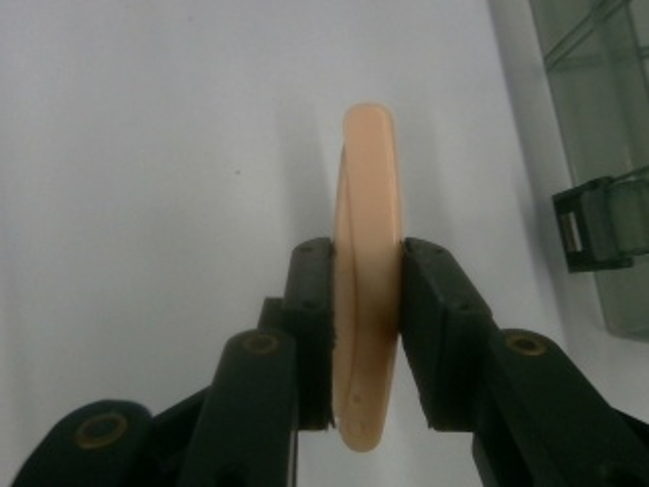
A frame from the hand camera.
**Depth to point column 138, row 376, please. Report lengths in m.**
0.141 m

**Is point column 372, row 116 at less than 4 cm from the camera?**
no

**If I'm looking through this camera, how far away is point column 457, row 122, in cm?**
15.4 cm

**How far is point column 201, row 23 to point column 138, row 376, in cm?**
12.0 cm

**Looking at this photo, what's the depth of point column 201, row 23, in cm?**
15.2 cm

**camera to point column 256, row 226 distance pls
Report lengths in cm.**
14.7 cm

